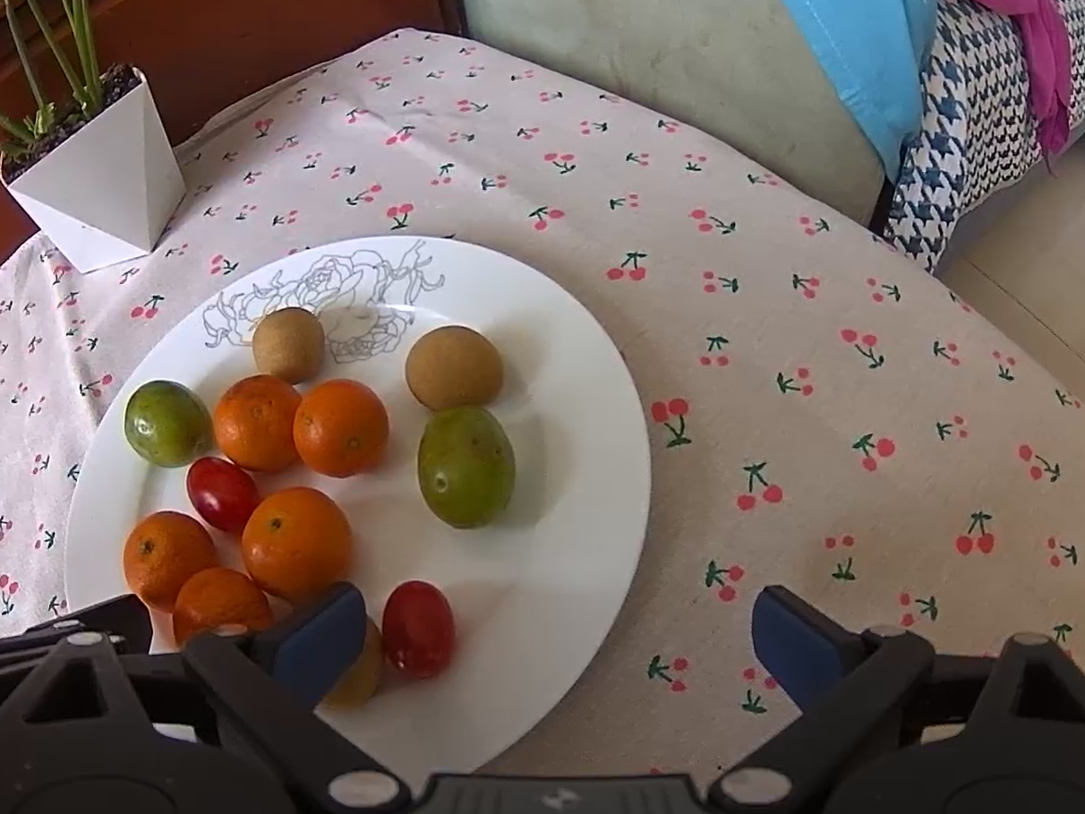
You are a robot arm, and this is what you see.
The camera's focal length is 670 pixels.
Measured from the camera, the white plant pot is 0.255 m away.
The breadth of the green fruit located at (465, 450) is about 0.027 m.
Seen from the camera, the white plate lies at a depth of 0.175 m.
